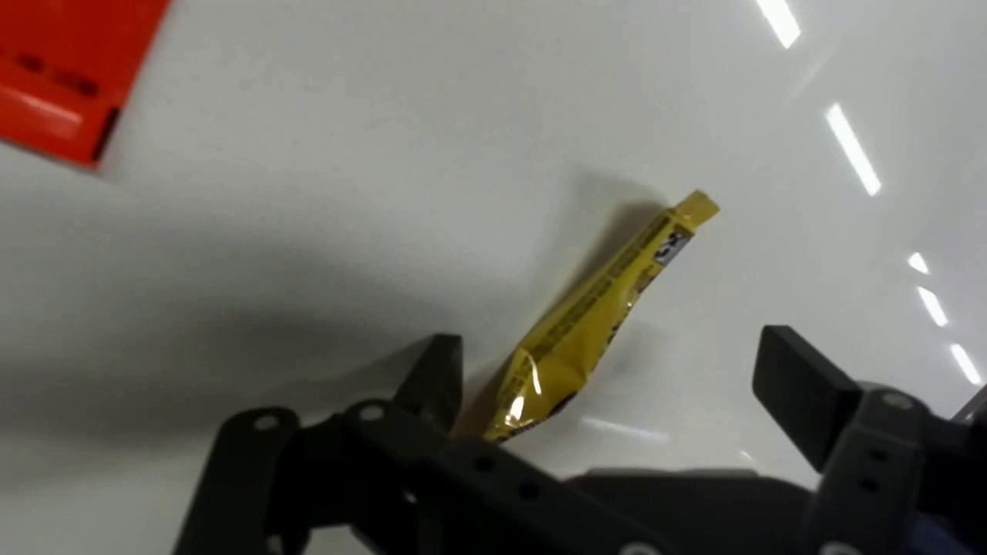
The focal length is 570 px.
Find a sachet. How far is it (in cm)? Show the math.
Location: (590, 327)
Endpoints: (571, 292), (614, 335)
Span in the image = √((614 - 571)² + (335 - 292)²) = 61 px
Actual span ≈ 1.8 cm
Depth = focal length × actual span / span in the image = 570 × 1.8 / 61 = 16.8 cm
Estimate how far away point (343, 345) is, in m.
0.139
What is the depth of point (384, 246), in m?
0.129
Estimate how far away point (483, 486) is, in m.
0.084
